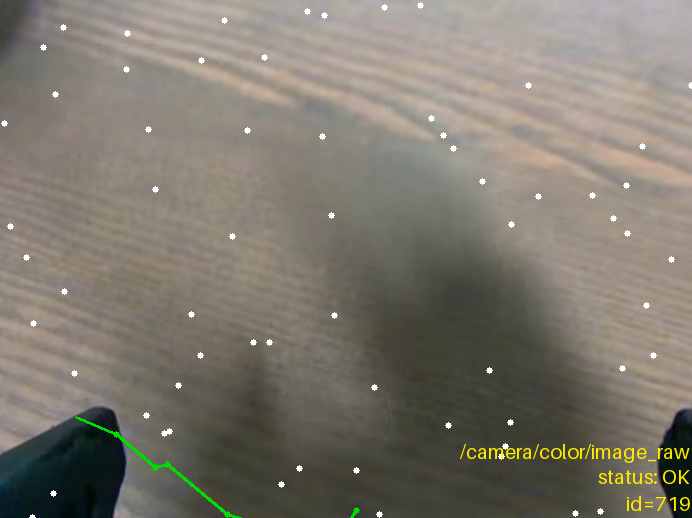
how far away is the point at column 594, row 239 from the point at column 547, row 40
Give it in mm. 117 mm
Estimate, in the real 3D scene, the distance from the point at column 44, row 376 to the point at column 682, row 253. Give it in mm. 232 mm
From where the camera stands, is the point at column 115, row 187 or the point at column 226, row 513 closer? the point at column 226, row 513
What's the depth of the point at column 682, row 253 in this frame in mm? 210 mm
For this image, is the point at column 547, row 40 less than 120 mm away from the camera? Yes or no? no
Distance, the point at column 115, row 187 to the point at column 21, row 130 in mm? 51 mm
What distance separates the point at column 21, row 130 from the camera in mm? 236 mm
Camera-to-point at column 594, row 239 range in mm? 213 mm
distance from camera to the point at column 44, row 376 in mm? 186 mm
